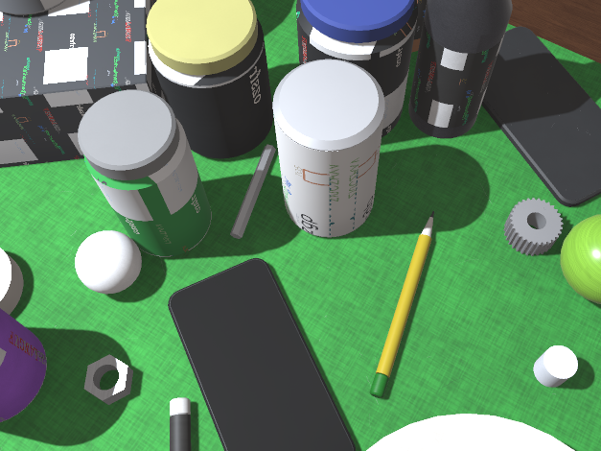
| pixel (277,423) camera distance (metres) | 0.417 |
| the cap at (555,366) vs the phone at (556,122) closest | cap |
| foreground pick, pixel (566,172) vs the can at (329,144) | can at (329,144) |
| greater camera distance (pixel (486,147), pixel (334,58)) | pixel (486,147) |
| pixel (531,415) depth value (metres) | 0.420 |
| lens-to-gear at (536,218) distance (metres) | 0.470 |
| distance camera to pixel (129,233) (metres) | 0.457 |
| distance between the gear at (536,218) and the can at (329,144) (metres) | 0.184 |
